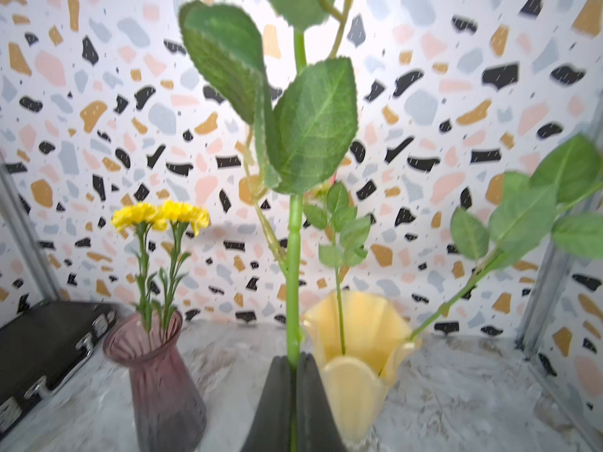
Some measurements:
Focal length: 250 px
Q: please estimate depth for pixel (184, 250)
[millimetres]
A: 617 millimetres.
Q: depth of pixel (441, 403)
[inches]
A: 18.5 inches.
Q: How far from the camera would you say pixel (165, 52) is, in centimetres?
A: 46.6 centimetres.
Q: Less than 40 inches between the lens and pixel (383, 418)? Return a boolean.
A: True
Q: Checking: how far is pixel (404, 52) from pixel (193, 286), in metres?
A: 0.662 metres.
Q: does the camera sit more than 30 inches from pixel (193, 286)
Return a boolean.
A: False
